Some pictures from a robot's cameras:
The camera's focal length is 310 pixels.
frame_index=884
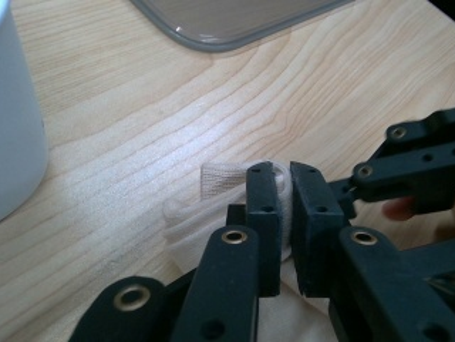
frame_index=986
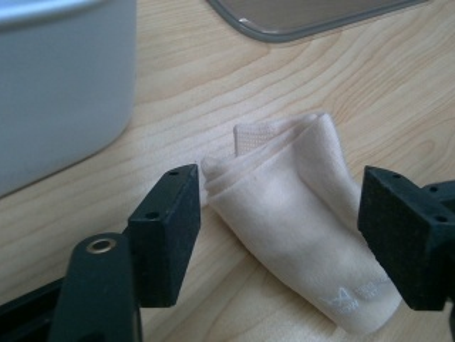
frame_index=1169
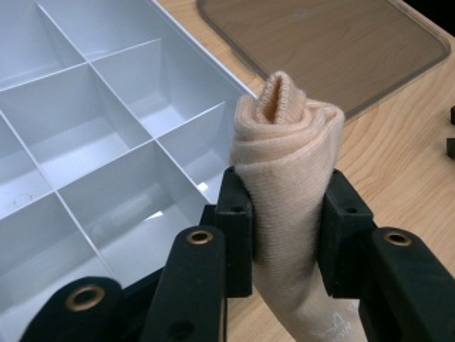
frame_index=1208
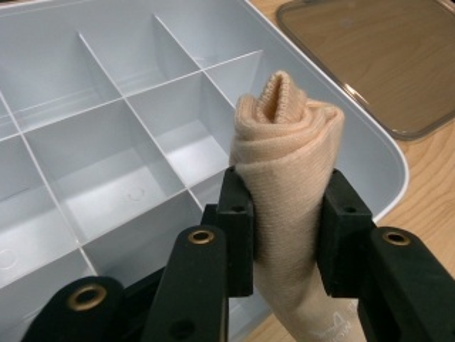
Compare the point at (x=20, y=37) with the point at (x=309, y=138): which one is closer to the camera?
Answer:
the point at (x=309, y=138)
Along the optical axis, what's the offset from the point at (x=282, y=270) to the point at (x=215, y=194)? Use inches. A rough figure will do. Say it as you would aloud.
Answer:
five inches
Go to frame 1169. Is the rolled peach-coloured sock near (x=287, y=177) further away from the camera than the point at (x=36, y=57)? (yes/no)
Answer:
no
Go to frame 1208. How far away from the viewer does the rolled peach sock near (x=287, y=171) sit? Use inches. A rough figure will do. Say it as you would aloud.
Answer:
three inches
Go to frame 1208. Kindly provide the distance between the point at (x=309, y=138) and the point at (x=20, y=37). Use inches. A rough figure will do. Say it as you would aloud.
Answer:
nine inches
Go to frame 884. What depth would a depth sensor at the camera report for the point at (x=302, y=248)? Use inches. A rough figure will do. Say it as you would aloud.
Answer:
three inches
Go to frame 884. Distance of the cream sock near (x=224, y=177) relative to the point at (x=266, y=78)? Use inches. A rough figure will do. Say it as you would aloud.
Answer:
four inches
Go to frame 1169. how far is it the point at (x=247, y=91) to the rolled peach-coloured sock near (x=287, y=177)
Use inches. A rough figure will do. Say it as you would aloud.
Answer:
five inches
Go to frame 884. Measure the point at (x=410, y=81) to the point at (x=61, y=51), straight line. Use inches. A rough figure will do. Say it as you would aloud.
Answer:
ten inches
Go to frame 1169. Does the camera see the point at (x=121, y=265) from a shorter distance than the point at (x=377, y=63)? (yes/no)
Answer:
yes
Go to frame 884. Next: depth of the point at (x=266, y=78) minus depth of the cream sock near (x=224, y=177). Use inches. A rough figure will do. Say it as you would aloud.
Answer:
three inches
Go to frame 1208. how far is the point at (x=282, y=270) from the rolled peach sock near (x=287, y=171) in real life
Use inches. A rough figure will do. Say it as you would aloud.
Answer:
one inch
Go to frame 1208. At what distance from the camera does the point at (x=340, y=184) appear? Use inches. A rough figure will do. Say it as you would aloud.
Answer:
three inches
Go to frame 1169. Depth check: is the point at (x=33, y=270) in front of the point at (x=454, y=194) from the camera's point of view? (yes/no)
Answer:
yes
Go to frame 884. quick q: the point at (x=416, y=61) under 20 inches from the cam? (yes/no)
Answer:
yes
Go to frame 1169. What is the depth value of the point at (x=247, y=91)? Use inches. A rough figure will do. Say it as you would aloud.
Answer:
eight inches
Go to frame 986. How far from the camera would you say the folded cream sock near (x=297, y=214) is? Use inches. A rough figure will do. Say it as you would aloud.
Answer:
five inches
